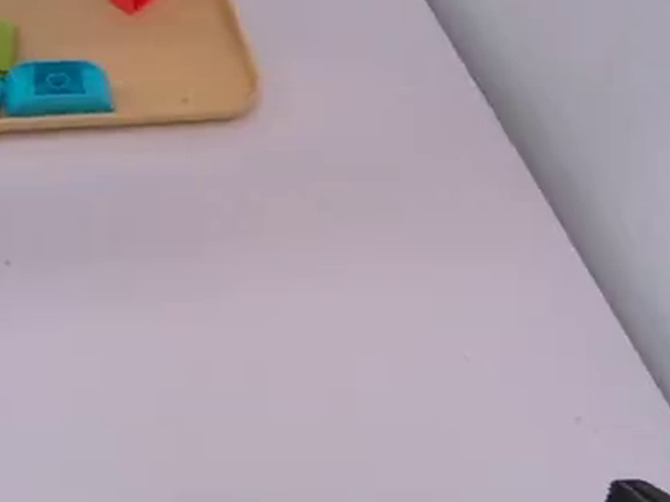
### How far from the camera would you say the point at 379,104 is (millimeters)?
In camera coordinates, the point at 379,104 has a depth of 507 millimeters.

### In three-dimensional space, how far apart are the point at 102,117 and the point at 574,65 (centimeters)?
The point at 102,117 and the point at 574,65 are 31.6 centimeters apart.

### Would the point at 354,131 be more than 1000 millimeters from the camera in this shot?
No

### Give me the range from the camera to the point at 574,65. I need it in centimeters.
Relative to the camera, the point at 574,65 sits at a depth of 49.7 centimeters.

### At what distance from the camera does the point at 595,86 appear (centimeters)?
Relative to the camera, the point at 595,86 sits at a depth of 48.3 centimeters.

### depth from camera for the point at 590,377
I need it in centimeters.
Relative to the camera, the point at 590,377 sits at a depth of 41.9 centimeters.

